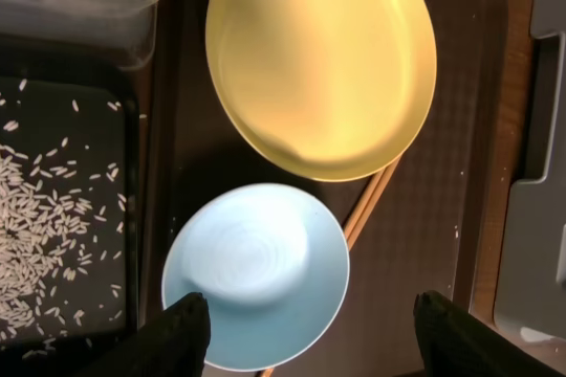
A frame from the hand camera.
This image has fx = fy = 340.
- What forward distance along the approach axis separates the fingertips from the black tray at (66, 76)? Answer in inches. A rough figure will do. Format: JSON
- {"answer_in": 5}
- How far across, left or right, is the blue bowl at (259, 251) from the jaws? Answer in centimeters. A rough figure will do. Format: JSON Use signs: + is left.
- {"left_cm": 4}
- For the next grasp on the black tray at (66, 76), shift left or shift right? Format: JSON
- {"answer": "left"}
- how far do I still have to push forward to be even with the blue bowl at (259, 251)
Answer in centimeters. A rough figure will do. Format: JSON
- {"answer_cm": 14}
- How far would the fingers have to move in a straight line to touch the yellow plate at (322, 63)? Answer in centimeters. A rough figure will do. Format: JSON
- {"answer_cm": 21}
